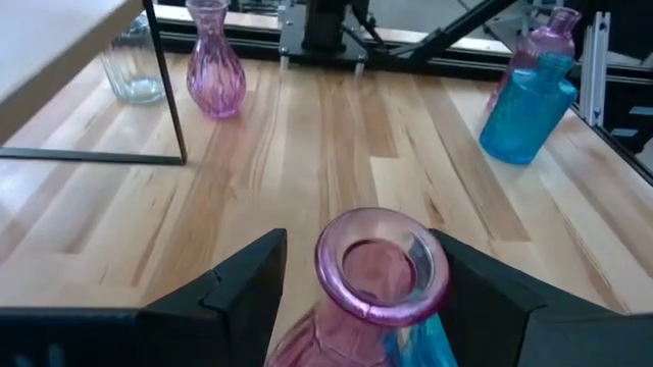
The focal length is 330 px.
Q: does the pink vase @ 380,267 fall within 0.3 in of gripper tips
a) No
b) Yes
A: a
